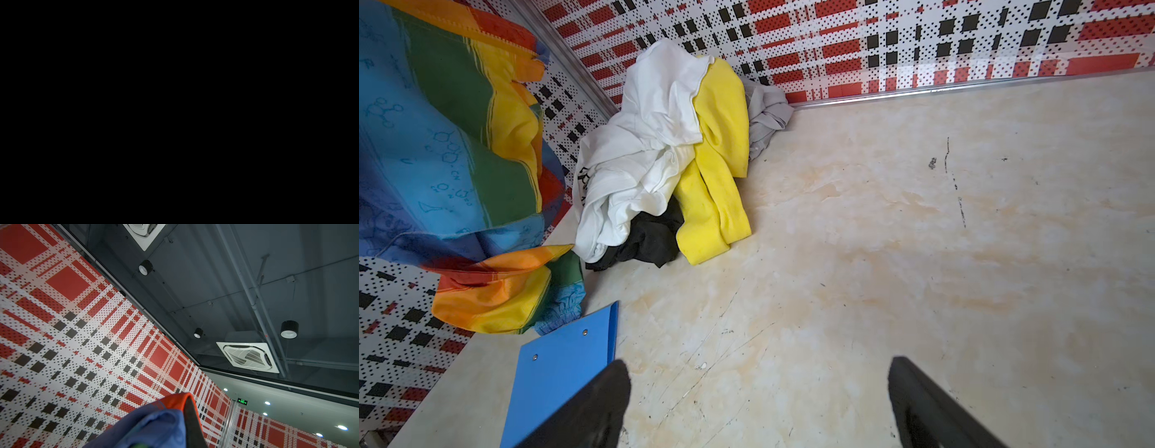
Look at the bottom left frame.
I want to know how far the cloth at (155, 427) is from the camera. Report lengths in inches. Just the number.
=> 2.6
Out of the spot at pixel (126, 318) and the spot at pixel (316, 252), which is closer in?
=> spot at pixel (126, 318)
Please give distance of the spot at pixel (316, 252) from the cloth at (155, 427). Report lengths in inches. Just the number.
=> 92.4
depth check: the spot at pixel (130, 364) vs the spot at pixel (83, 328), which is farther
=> spot at pixel (130, 364)
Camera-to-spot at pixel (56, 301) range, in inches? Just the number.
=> 13.2
